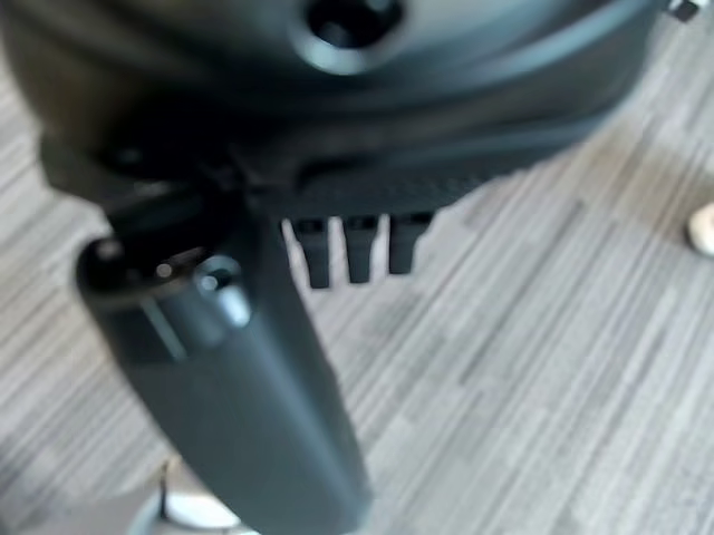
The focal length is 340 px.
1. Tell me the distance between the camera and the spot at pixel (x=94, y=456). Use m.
The camera is 0.467 m from the spot at pixel (x=94, y=456).
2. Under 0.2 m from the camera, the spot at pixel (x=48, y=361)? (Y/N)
N
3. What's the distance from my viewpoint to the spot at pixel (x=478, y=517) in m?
Roughly 0.486 m from the viewpoint.
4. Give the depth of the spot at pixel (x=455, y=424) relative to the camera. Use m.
Roughly 0.514 m from the viewpoint.
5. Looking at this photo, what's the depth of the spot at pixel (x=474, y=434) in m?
That's 0.512 m.
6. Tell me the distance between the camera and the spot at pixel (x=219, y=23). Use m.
It's about 0.041 m away.
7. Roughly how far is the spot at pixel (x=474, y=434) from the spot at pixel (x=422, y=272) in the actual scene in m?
Estimated: 0.263 m.
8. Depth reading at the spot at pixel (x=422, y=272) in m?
Roughly 0.570 m from the viewpoint.
